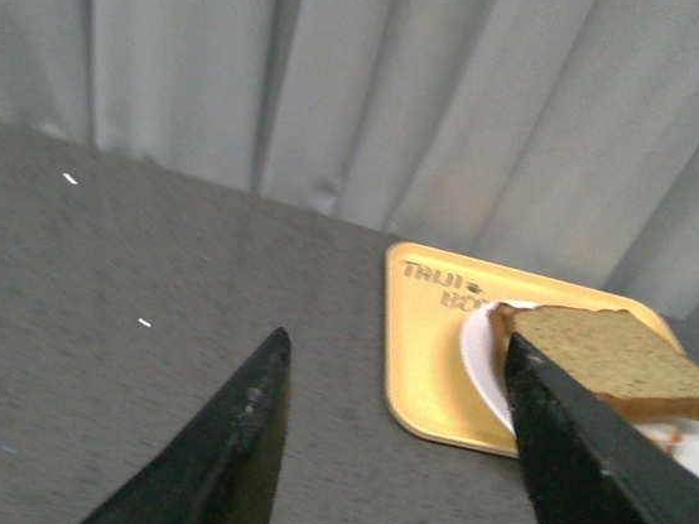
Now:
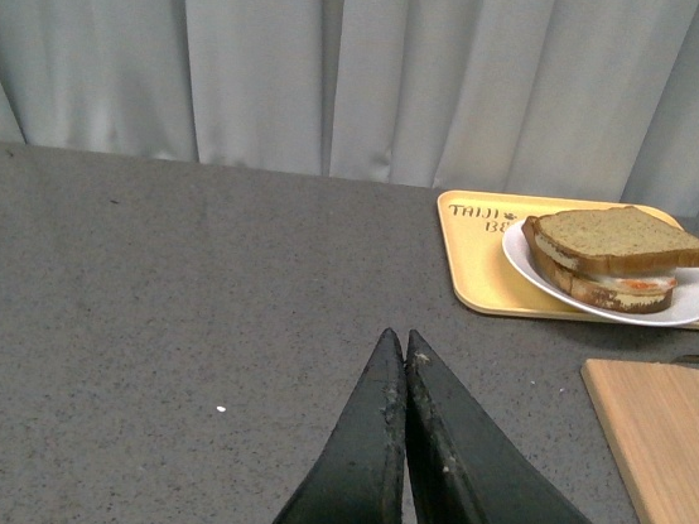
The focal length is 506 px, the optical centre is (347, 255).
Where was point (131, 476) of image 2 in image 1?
out of view
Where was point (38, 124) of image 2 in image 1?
out of view
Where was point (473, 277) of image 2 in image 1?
[416, 374]
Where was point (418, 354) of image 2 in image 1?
on the gripper
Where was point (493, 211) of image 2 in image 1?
[455, 278]
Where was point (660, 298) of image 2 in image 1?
hidden
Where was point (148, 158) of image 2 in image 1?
[26, 128]
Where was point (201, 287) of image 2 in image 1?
[22, 339]
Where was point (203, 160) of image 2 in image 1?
[100, 145]
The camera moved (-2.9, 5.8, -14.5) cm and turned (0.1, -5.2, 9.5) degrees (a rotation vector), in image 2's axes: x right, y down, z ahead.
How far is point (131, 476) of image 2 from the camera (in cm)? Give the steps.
Match in image 1: out of view, so can't triangulate
Depth by eye ≈ 33.2 cm
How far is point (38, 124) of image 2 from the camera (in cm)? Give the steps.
Match in image 1: out of view, so can't triangulate
Depth by eye ≈ 70.9 cm
